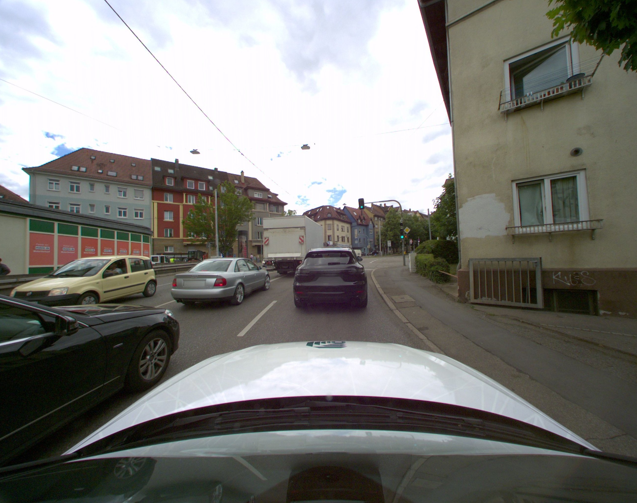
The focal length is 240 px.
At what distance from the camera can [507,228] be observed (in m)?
5.69

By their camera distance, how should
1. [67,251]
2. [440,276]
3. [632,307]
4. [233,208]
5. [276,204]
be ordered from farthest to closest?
[276,204]
[233,208]
[67,251]
[440,276]
[632,307]

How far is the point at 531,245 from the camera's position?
17.9 ft

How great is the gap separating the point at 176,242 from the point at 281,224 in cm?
3992

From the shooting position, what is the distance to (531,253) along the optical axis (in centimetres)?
547

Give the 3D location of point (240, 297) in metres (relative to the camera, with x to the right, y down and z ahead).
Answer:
(-2.31, 1.34, 7.11)

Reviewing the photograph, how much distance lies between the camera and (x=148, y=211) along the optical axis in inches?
1694

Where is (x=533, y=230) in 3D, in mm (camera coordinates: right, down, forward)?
(4991, -486, 5453)

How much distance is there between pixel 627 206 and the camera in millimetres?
4627

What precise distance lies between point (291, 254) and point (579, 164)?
11.3 metres

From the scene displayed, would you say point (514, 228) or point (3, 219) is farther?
point (3, 219)

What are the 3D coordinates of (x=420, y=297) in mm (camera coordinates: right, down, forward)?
(2904, 1309, 6781)

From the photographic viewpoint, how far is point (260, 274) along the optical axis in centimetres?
885

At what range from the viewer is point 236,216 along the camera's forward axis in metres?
29.0

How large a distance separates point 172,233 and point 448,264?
48710mm

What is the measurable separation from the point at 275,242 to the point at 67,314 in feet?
39.2

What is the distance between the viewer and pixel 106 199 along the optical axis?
39830 millimetres

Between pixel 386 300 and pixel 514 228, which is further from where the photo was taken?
pixel 386 300

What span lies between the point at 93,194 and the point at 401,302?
51.2 metres

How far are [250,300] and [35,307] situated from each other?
5.78 metres

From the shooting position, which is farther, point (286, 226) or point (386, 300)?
point (286, 226)

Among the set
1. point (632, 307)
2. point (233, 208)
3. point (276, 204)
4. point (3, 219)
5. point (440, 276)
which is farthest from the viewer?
point (276, 204)

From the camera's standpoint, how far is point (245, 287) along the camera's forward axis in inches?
295
